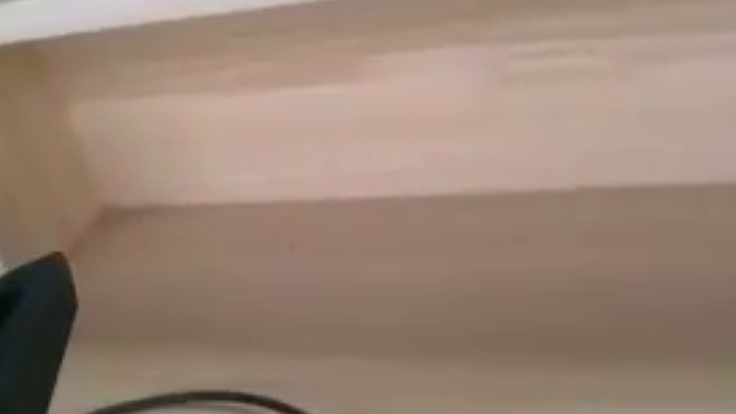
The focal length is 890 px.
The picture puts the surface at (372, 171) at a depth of 494 millimeters.
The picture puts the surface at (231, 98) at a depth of 499 millimeters.
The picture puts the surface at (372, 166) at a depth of 492 millimeters.
